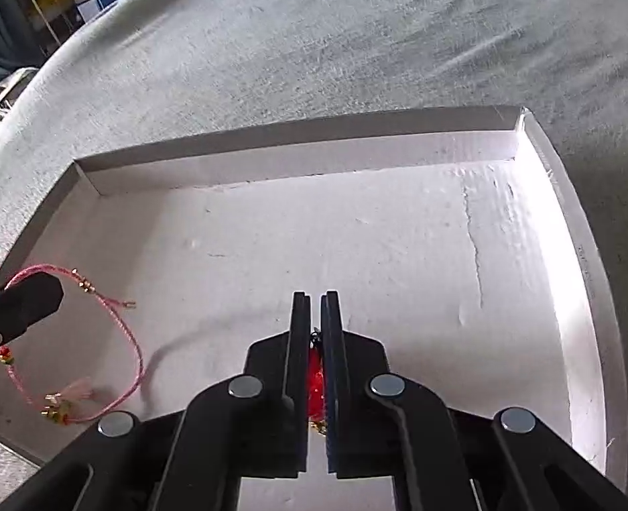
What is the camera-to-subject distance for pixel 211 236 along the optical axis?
22.4 cm

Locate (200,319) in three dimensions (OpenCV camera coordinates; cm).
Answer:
(-5.4, 3.1, 19.2)

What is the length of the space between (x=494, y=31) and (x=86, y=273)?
38.3cm

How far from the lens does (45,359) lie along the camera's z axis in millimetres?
193

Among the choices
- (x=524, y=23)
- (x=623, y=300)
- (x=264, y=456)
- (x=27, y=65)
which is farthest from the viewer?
(x=27, y=65)

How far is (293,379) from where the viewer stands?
0.088 meters

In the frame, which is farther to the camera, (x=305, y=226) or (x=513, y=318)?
(x=305, y=226)

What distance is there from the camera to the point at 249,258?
208 mm

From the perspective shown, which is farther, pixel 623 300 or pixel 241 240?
pixel 241 240

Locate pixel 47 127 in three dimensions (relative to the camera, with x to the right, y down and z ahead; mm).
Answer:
(-309, -139, 386)

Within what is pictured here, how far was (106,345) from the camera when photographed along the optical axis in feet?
0.631

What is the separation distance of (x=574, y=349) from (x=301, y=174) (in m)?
0.169

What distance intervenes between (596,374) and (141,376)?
187 mm

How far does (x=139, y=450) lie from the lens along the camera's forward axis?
6.7 centimetres

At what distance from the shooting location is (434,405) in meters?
0.075

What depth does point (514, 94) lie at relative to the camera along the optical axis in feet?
0.828

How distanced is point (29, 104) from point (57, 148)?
0.180 metres

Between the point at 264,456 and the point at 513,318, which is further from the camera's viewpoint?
the point at 513,318

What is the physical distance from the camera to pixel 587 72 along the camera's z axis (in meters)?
0.251

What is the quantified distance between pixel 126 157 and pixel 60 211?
0.061m

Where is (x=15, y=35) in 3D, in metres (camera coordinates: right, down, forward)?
(-1.432, -0.991, 1.369)

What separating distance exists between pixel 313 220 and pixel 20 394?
0.641 ft

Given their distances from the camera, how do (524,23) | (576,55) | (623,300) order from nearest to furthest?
(623,300), (576,55), (524,23)
